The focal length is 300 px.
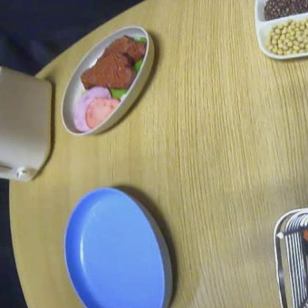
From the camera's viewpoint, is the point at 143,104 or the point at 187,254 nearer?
the point at 187,254

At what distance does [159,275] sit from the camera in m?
0.322

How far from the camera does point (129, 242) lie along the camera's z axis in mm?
366

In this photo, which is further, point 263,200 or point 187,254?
point 187,254

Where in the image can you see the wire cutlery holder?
(288, 264)

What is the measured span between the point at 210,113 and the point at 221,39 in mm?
126

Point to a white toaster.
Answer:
(11, 124)

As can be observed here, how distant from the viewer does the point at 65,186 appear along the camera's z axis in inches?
19.92

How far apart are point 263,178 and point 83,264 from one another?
0.311 meters

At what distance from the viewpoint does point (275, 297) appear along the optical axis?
9.04 inches

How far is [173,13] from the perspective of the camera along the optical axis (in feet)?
1.506

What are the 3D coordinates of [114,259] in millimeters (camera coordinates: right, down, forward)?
(-64, 153, 381)

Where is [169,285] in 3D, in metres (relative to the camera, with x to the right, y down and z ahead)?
(0.005, 0.155, 0.290)

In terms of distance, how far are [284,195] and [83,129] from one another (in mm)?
342

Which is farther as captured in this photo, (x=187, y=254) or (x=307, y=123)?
(x=187, y=254)

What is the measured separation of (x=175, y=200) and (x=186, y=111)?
4.76 inches

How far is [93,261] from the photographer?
0.408m

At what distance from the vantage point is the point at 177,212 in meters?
0.330

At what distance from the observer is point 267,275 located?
24.0 cm

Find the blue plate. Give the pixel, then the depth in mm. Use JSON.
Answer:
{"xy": [116, 260], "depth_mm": 379}
